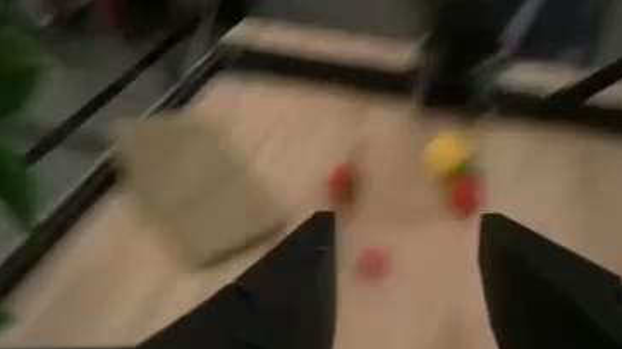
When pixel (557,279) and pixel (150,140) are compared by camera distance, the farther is pixel (150,140).
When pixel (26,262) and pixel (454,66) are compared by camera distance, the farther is pixel (454,66).
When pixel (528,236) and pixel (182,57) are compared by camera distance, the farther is pixel (182,57).
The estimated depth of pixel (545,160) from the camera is 71.8 cm.
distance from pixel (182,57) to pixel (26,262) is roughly 252.2 cm
